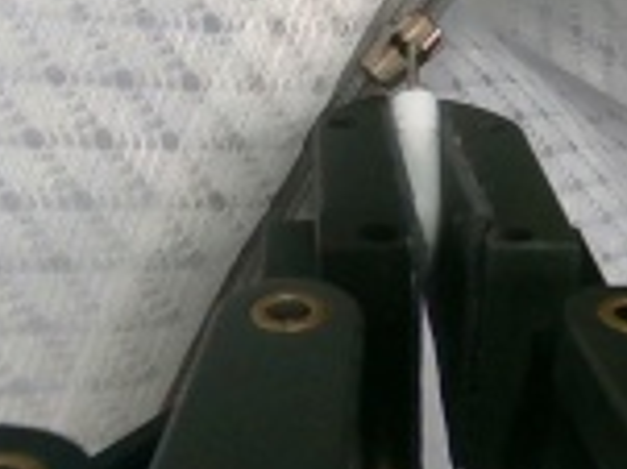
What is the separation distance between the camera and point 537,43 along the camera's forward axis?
155 millimetres

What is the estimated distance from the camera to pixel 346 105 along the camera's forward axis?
108 millimetres

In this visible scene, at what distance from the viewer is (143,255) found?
121mm

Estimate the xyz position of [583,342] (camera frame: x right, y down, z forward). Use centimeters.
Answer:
(2.1, 0.9, 7.1)

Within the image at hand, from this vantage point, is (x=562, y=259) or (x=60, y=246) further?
(x=60, y=246)

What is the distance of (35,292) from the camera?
0.119 m

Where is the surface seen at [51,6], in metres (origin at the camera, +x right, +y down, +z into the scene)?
(-0.033, -0.029, 0.115)

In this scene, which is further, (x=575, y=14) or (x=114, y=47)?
(x=575, y=14)

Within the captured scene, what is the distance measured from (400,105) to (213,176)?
0.029 m

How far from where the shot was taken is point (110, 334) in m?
0.122

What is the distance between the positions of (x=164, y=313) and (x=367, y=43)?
4.5 centimetres

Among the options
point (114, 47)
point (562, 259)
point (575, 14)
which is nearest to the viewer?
point (562, 259)

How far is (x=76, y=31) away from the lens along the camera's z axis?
0.378ft

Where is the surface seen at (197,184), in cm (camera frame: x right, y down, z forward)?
(-1.5, -0.7, 12.1)

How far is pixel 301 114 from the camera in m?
0.108

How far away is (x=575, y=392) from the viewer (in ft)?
0.236

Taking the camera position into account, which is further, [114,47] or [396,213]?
[114,47]

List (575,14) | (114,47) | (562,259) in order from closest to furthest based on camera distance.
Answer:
(562,259)
(114,47)
(575,14)

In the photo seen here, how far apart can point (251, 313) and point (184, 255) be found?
4.7 centimetres

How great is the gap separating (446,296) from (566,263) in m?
0.017

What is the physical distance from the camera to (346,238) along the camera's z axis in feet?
0.274

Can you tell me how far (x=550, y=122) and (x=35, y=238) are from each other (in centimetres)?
8.9
